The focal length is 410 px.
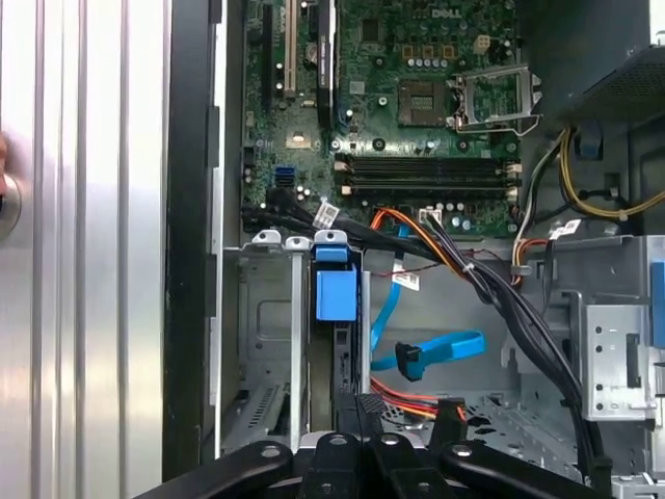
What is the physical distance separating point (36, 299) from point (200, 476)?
0.369m

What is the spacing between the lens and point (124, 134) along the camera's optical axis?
1.260ft

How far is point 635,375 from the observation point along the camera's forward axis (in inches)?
8.45

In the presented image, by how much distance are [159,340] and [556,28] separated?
425 mm

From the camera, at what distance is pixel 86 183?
0.382 metres

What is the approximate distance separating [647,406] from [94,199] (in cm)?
44.1

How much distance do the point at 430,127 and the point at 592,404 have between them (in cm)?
24.9

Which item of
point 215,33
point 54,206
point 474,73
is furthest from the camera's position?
point 54,206

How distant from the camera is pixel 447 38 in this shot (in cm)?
36.9

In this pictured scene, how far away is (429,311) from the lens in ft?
1.243

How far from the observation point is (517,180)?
34.5 cm

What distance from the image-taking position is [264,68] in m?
0.361

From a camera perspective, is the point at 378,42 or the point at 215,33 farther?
the point at 378,42

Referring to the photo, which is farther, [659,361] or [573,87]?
[573,87]

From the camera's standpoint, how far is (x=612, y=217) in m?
0.320

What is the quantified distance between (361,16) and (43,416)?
0.465 metres

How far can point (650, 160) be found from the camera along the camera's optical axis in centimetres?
35.2

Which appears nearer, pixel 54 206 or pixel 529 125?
pixel 529 125

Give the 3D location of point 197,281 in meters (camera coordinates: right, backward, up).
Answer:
(-0.065, -0.203, -0.013)

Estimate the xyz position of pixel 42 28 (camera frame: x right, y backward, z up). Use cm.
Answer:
(-27.4, -38.8, 21.4)

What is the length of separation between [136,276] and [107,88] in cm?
17.9

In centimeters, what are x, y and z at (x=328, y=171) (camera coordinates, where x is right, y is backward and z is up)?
(-0.1, -36.4, 7.3)

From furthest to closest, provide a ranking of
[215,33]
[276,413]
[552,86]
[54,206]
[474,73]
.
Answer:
[54,206], [474,73], [552,86], [276,413], [215,33]
